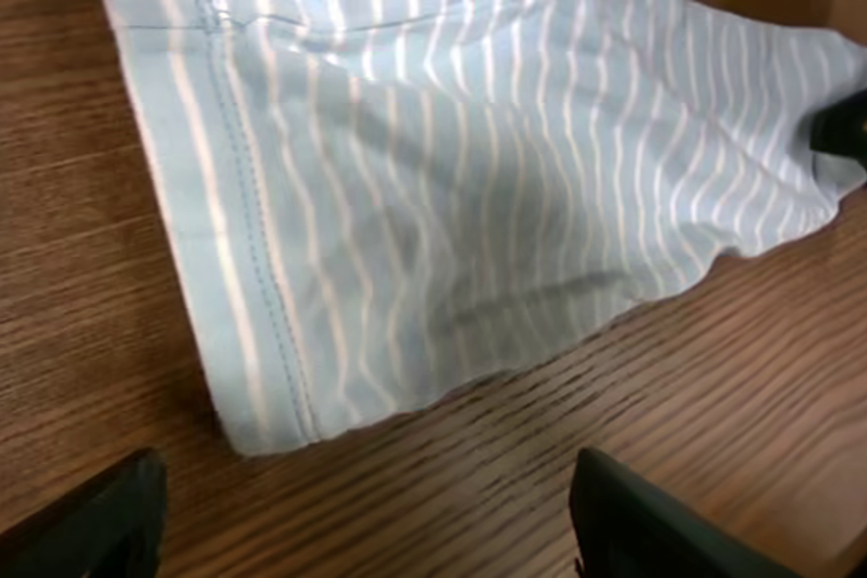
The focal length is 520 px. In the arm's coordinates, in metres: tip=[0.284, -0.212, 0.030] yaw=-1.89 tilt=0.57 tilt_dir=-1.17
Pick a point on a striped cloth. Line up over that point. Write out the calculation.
Striped cloth: pixel (459, 174)
Going straight down, the gripper lands at: (312, 421)
Offset right in the picture ≈ 0.049 m
Offset up in the picture ≈ 0.062 m
Picture right, in the arm's axes = (cos(yaw), sin(yaw)) = (cos(-1.89), sin(-1.89)) = (-0.314, -0.949)
Picture up, in the arm's axes = (-sin(yaw), cos(yaw)) = (0.949, -0.314)
Move = offset right · picture right + offset up · picture up = 0.049 · (-0.314, -0.949) + 0.062 · (0.949, -0.314) = (0.043, -0.066) m
Goal = tip + move = (0.284, -0.212) + (0.043, -0.066) = (0.327, -0.278) m
Distance to move = √(0.043² + (-0.066)²) = 0.079 m
Lined up already (within 0.02 m)? 0.079 ≥ 0.02, so no
